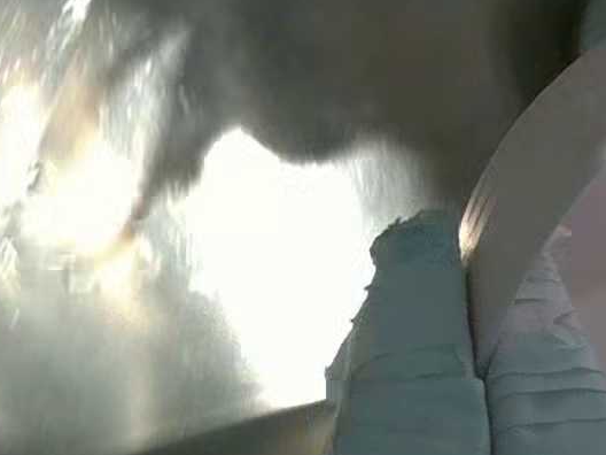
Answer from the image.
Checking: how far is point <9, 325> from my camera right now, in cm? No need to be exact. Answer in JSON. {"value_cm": 38}
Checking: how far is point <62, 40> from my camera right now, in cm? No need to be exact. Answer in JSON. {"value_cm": 35}
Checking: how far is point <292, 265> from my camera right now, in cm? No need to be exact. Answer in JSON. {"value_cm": 38}
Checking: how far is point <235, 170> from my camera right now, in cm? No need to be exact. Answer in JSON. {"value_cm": 37}
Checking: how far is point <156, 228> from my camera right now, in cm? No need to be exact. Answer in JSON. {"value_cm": 38}
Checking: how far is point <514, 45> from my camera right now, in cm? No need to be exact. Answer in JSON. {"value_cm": 36}
